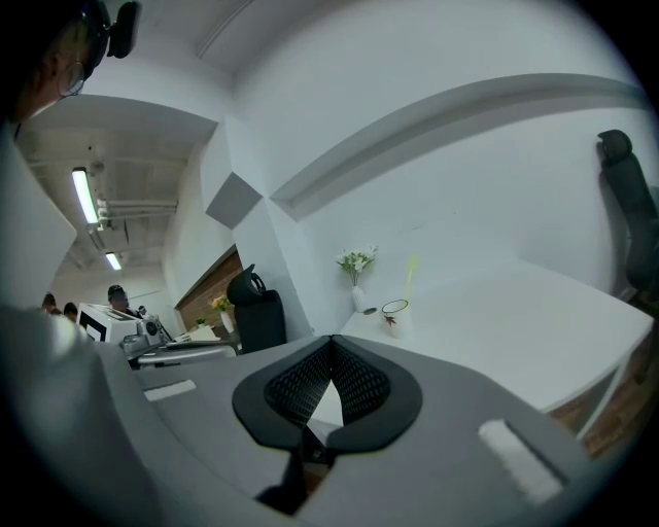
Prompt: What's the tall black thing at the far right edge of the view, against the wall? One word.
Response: chair

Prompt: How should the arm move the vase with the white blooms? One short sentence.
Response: Grip the vase body gently and keep it upright so it doesn't tip over.

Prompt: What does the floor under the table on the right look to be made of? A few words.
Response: brown wood or wood-look planks

Prompt: Is the spot at (222,194) nearer than 30 centimeters to the camera or not?
Response: No

Prompt: Compared with the spot at (408,156), is the spot at (307,230) closer to the camera?
Response: No

Prompt: Next: the spot at (405,206) or the cup seen at (393,312), which is closer to the camera?
Response: The cup seen at (393,312)

Prompt: Camera-to-spot at (219,195) range?
Response: 72.3 centimeters

